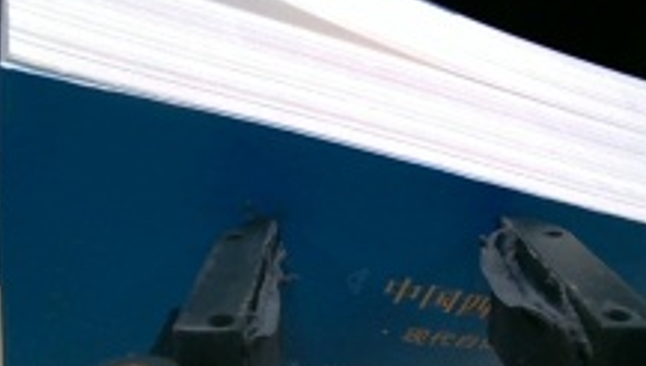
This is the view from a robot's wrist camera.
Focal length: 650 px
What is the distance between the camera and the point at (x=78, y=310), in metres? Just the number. 0.125
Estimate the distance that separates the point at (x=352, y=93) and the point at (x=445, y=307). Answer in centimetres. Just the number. 5.6
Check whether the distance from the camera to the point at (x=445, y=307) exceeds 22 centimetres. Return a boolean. false
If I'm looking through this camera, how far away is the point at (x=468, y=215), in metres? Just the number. 0.110
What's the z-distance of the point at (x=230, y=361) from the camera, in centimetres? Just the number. 6.8
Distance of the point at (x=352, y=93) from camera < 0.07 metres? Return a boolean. false
